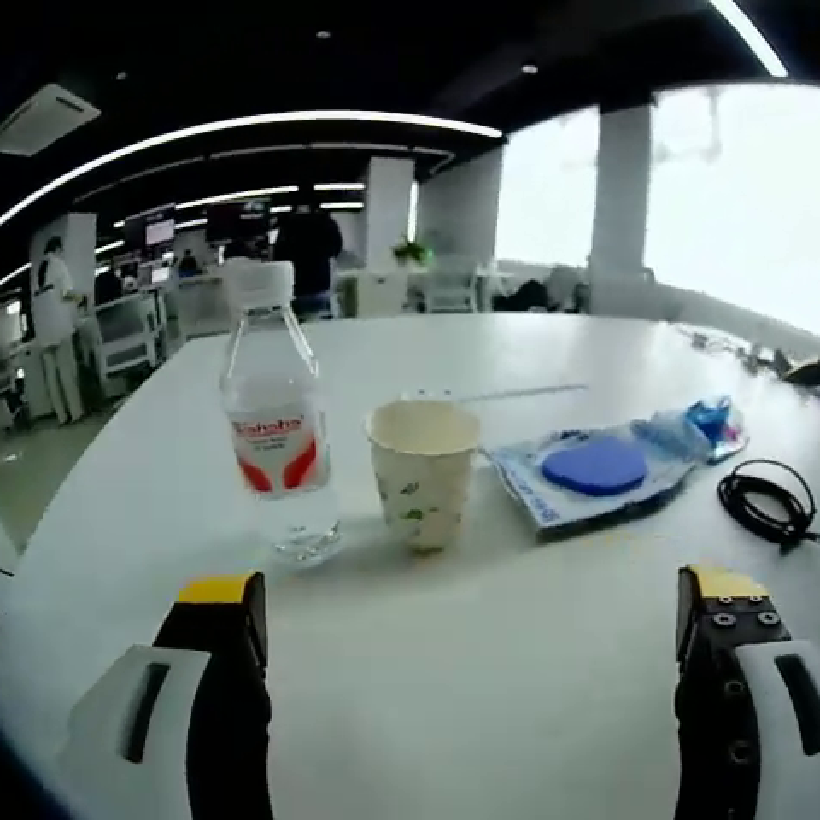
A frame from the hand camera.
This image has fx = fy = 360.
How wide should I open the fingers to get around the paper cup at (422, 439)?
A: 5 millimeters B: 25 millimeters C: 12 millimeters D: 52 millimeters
D
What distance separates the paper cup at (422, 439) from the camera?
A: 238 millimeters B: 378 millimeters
A
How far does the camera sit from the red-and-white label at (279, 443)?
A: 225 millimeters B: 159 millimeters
B
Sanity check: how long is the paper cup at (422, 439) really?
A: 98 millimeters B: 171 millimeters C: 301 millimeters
A
